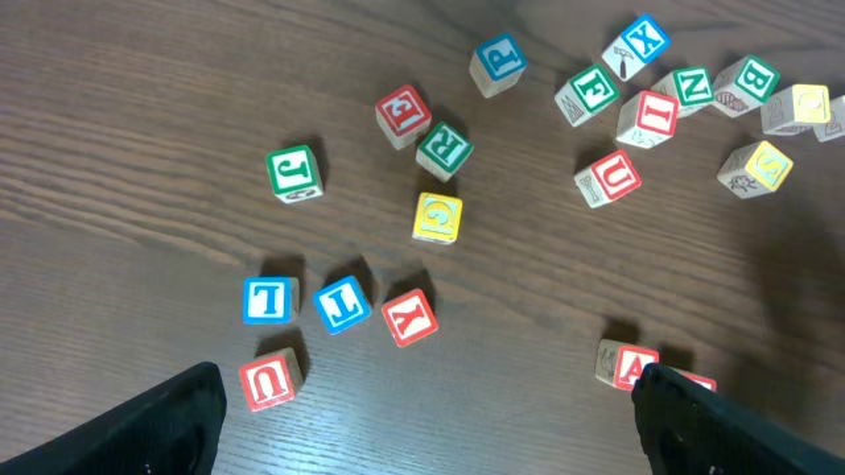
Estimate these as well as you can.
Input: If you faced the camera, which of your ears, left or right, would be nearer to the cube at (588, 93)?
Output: Left.
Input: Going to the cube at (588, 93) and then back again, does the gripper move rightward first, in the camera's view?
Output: Yes.
